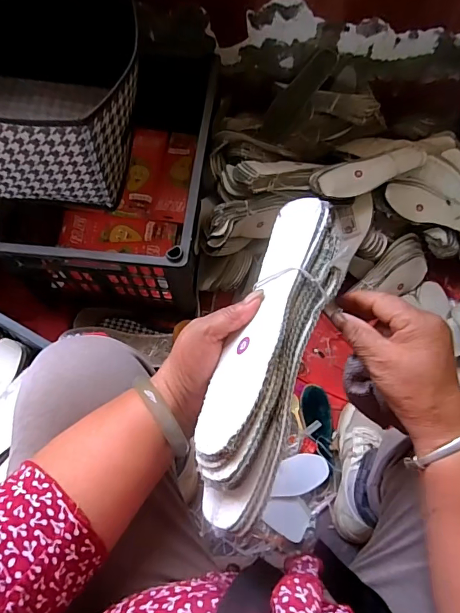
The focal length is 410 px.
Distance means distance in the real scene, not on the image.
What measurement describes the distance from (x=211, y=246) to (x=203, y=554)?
519mm

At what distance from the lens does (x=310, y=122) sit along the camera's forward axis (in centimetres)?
93.4

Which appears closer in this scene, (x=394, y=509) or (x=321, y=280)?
(x=321, y=280)

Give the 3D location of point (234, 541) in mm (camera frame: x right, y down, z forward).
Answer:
(9, 414, 728)

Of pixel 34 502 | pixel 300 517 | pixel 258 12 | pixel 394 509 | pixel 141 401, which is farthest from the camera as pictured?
pixel 258 12

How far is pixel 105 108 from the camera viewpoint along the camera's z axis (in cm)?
55.7

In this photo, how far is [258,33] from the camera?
86.0 cm

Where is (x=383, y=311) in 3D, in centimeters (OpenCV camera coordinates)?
(11.8, 0.4, 31.9)

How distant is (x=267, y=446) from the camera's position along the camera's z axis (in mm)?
282

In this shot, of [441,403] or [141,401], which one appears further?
[141,401]

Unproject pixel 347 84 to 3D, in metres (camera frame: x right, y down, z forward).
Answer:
(0.272, -0.515, 0.956)

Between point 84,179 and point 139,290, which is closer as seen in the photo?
point 84,179

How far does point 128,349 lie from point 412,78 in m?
0.999

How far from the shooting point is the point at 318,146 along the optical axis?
941 millimetres

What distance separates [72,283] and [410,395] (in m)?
0.675

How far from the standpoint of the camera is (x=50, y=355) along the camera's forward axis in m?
0.372

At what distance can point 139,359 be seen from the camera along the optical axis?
0.419m

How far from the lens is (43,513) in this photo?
28.1 cm

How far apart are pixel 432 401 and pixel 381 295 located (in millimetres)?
87

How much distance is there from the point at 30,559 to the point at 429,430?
28.1 cm

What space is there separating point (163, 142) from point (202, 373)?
2.645 ft

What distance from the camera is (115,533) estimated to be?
1.027 ft

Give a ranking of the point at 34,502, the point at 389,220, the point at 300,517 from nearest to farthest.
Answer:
the point at 34,502, the point at 300,517, the point at 389,220
